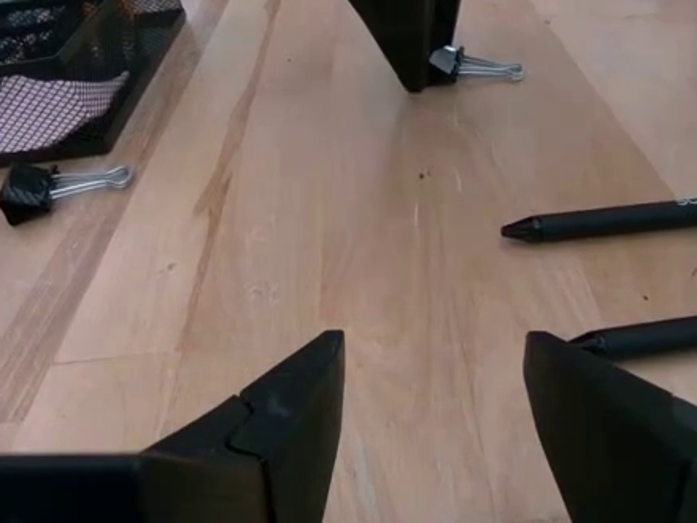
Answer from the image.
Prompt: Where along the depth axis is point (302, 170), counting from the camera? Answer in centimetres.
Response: 24.7

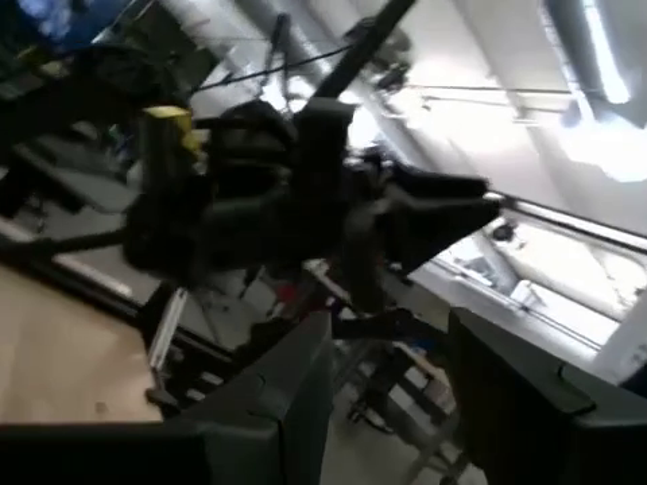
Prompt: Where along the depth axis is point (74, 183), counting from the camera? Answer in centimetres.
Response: 104.0

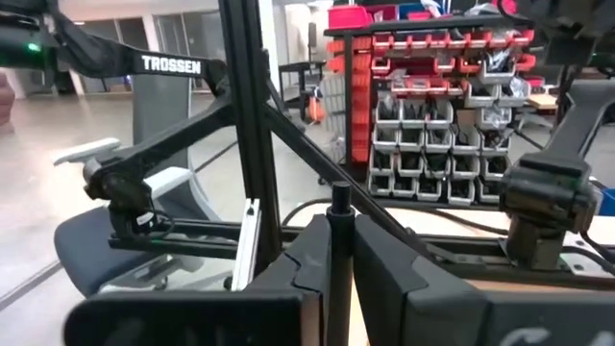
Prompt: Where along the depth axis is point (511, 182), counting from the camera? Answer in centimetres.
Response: 36.8

